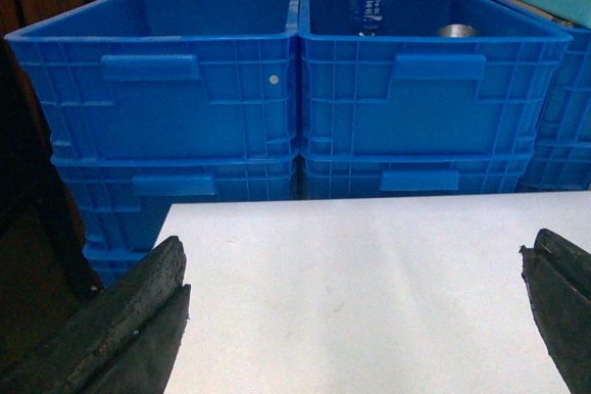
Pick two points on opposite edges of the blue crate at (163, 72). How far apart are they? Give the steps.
True size ≈ 29.5 cm
Endpoints: (27, 72), (295, 72)
Size in the image = 295 - 27 = 268 px
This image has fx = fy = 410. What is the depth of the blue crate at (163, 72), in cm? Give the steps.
Depth = focal length · true size / size in the image = 410 · 29.5 / 268 = 45.1 cm
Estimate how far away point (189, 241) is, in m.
0.470
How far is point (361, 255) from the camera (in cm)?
45.5
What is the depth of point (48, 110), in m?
0.477
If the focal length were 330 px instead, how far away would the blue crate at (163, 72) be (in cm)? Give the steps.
Depth = focal length · true size / size in the image = 330 · 29.5 / 268 = 36.3 cm
